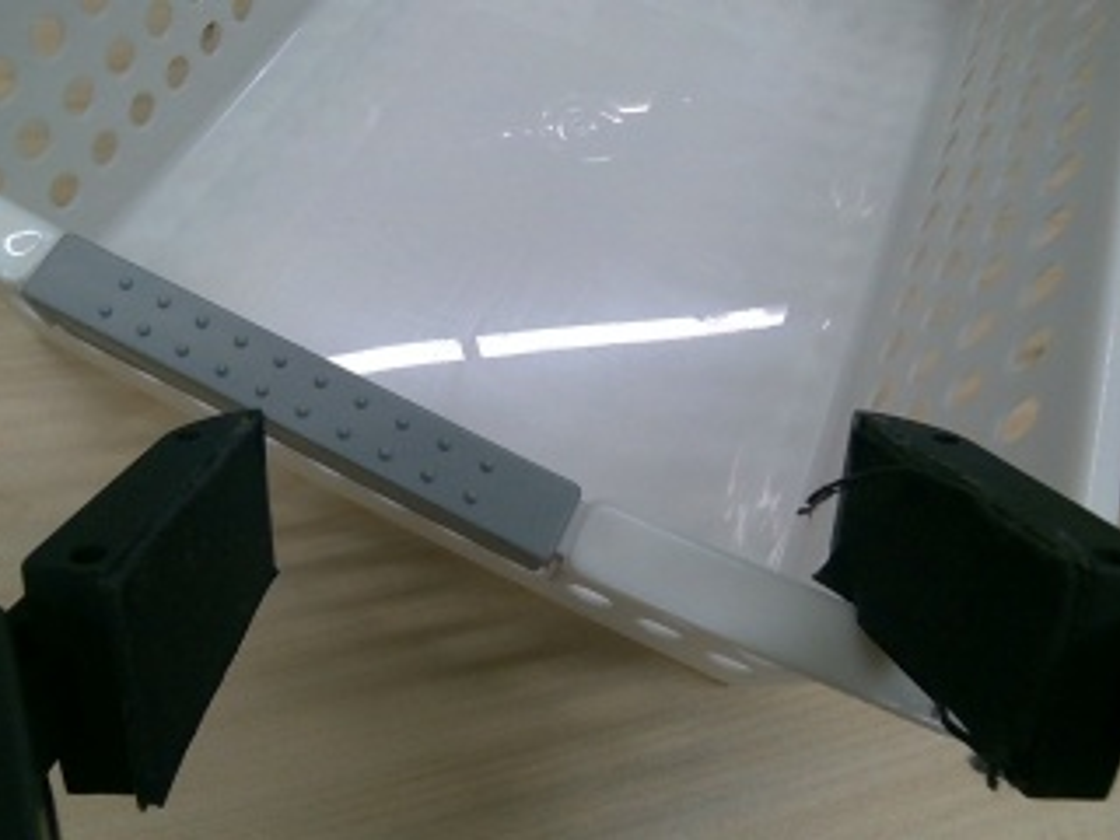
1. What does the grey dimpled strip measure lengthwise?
approximately 8.1 cm
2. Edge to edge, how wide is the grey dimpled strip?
approximately 1.1 cm
